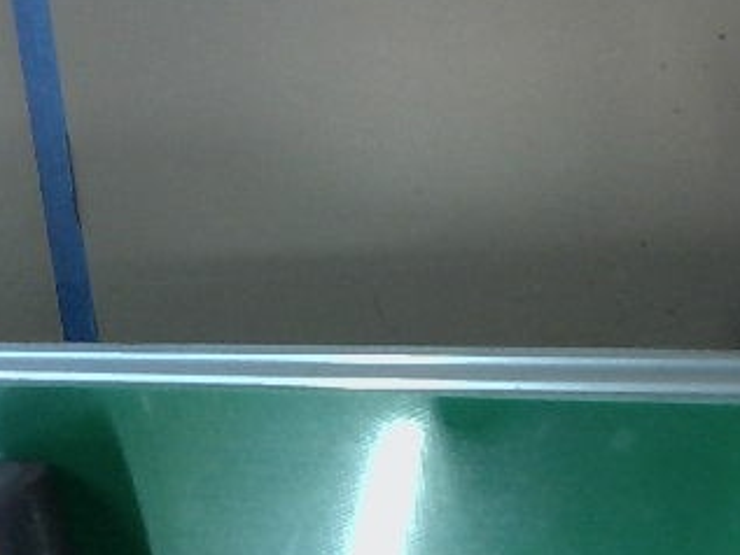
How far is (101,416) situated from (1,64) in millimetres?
115

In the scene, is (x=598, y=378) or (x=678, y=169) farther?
(x=678, y=169)

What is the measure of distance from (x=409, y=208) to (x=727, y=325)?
0.073m

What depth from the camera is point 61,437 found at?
20.4 centimetres

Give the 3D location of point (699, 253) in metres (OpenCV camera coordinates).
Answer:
(0.068, -0.005, 0.220)

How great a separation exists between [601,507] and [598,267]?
0.073 m

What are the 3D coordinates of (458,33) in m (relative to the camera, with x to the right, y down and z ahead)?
(0.019, -0.052, 0.230)

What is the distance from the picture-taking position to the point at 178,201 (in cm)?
26.3

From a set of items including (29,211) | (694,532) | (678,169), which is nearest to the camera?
(694,532)

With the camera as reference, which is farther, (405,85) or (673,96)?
(405,85)

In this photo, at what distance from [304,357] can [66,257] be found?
10.9cm

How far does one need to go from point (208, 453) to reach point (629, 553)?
0.247 ft

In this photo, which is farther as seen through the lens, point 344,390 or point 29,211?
point 29,211

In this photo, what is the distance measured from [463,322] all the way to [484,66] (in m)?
0.057

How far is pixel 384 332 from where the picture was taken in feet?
0.821

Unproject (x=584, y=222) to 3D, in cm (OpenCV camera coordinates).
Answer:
(4.6, -1.2, 22.8)

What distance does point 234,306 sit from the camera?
263 millimetres

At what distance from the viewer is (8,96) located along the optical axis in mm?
275

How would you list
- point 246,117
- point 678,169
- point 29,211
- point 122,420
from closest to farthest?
point 122,420 < point 678,169 < point 246,117 < point 29,211

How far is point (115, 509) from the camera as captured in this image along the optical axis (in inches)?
8.02

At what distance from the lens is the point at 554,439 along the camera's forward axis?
0.554 ft

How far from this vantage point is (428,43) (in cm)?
23.3

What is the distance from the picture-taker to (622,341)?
0.754ft
